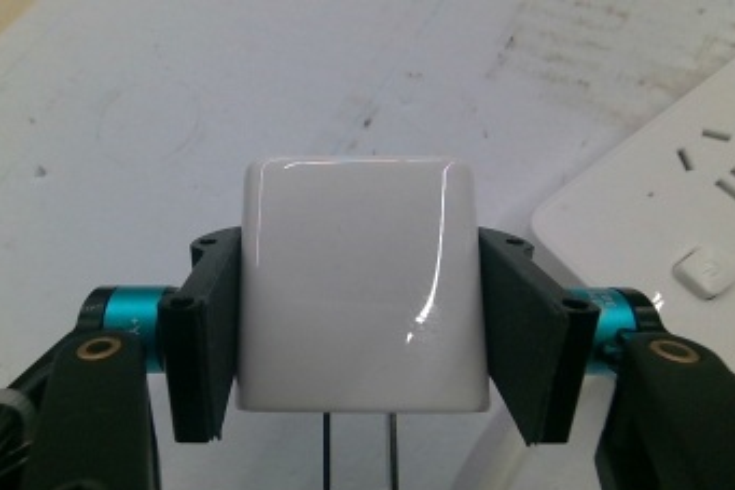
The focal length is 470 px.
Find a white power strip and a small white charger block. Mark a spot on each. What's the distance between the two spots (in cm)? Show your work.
White power strip: at (656, 225), depth ≈ 13.6 cm
Small white charger block: at (361, 342), depth ≈ 7.7 cm
Difference in the image plane ≈ 9.5 cm
Depth difference = 13.6 − 7.7 = 5.9 cm
Straight-line distance = √(difference in the image plane² + depth difference²) = √(9.5² + 5.9²) = 11.2 cm
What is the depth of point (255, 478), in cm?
15.2
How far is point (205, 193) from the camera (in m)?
0.20
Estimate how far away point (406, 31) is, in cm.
21.6
